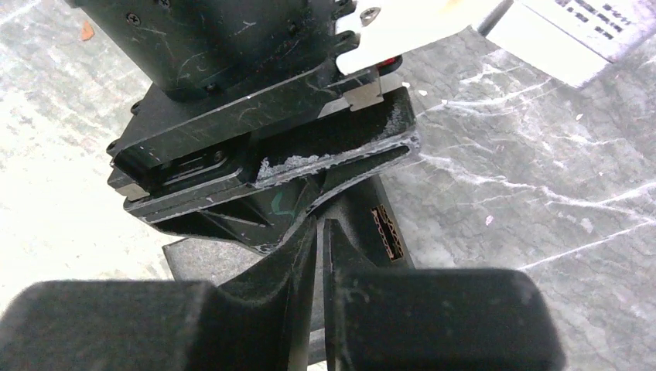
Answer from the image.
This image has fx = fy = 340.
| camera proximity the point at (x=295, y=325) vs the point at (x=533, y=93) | the point at (x=295, y=325) |
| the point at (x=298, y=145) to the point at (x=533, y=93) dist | 15.5 centimeters |
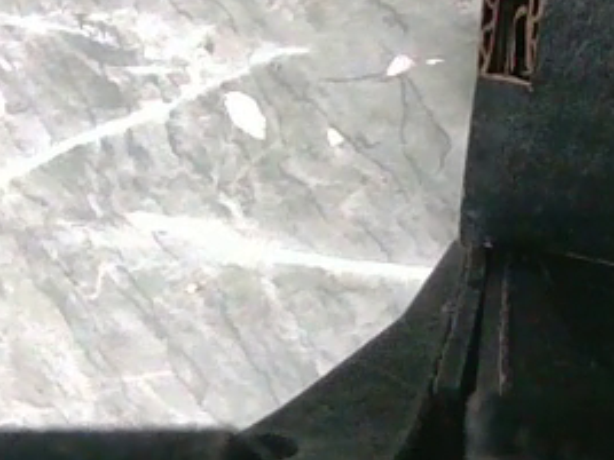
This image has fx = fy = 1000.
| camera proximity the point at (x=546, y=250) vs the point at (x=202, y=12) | the point at (x=546, y=250) |
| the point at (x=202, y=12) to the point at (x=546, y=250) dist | 6.7 centimeters |
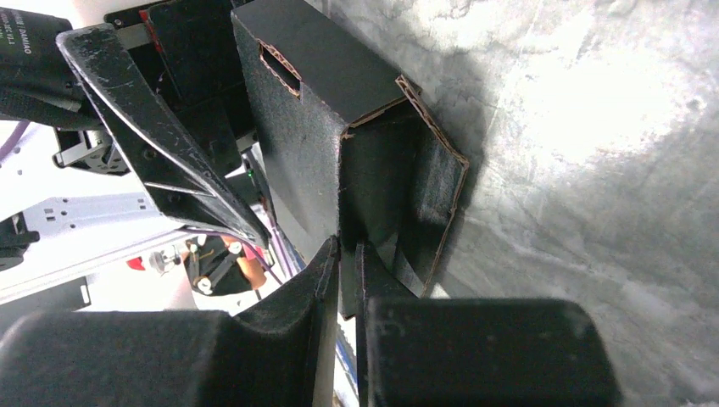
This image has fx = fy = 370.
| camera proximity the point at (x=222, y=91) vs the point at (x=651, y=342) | the point at (x=651, y=342) |
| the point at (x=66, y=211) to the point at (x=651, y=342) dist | 57.2 centimeters |
